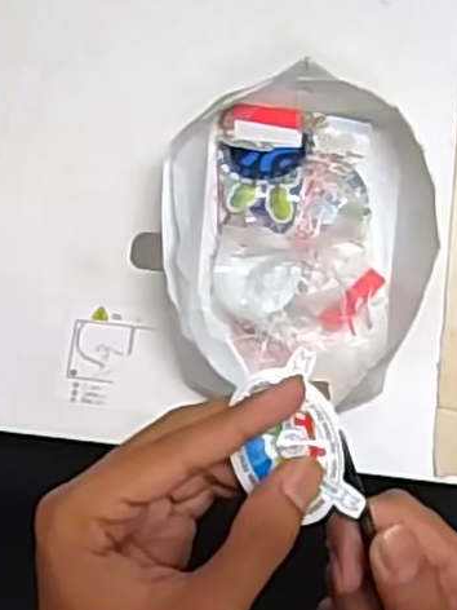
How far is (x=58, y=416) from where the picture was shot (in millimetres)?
541

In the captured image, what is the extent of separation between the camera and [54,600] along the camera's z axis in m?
0.300

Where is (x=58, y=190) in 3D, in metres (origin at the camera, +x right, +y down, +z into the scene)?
(-0.110, -0.074, 0.570)

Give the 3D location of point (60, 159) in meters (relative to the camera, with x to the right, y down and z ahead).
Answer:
(-0.110, -0.095, 0.574)

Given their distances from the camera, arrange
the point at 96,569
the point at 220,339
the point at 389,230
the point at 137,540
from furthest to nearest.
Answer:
1. the point at 389,230
2. the point at 220,339
3. the point at 137,540
4. the point at 96,569

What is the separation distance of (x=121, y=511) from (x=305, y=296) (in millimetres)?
255

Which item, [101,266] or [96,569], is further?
[101,266]

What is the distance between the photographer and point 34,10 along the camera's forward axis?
0.590m

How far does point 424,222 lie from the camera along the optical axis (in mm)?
510

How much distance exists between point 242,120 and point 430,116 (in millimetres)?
122

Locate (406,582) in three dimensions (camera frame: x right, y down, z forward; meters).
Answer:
(0.062, 0.097, 0.312)

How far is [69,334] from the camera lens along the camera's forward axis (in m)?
0.551

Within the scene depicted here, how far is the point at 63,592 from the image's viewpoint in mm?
297

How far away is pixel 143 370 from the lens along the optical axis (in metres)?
0.539

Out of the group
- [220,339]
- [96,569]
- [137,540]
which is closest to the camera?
[96,569]

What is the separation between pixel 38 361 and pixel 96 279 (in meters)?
0.062

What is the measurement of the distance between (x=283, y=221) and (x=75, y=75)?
17.4cm

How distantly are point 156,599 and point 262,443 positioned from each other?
64 millimetres

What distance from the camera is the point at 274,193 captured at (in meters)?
0.540

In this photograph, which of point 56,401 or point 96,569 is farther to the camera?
point 56,401

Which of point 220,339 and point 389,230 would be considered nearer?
point 220,339

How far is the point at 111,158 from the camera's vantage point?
1.864 ft

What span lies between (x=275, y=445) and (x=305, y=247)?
0.239 meters
